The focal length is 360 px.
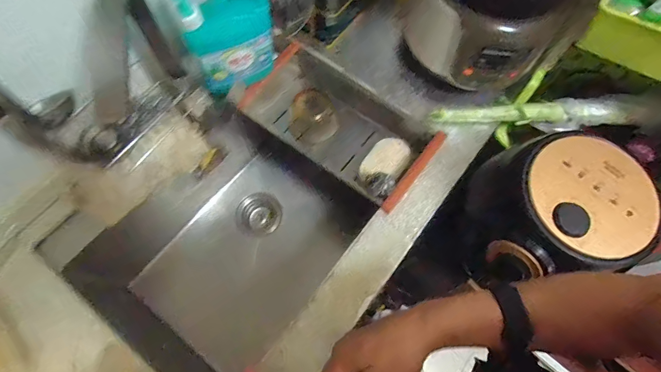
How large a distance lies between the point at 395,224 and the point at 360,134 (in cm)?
22.9

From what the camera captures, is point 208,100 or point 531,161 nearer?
point 531,161

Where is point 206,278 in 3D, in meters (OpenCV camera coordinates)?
(-0.271, 0.202, 0.790)

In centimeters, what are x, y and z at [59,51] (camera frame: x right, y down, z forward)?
(-39.5, -19.7, 52.5)

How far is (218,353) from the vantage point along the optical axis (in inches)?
28.89

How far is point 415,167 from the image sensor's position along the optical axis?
70.3 cm

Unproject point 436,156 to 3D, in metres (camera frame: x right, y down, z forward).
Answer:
(0.208, -0.058, 0.705)

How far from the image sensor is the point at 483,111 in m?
0.720

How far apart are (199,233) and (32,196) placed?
0.305 m

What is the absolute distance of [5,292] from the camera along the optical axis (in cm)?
51.3

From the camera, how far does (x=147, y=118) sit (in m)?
0.556

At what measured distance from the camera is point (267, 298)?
2.700 feet

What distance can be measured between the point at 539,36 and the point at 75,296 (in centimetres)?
88.3

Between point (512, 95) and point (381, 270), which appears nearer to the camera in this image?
point (381, 270)

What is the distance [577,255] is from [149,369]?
62.8 cm

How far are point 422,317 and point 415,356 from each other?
36mm

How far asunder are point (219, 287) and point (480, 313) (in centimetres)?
60.0

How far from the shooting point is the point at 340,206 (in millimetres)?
877

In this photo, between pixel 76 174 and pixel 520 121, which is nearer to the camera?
pixel 76 174

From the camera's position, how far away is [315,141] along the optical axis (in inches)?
30.57

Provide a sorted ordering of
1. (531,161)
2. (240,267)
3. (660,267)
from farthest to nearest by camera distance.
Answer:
1. (240,267)
2. (660,267)
3. (531,161)

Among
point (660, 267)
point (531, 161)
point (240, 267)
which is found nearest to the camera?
point (531, 161)

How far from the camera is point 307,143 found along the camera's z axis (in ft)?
2.552
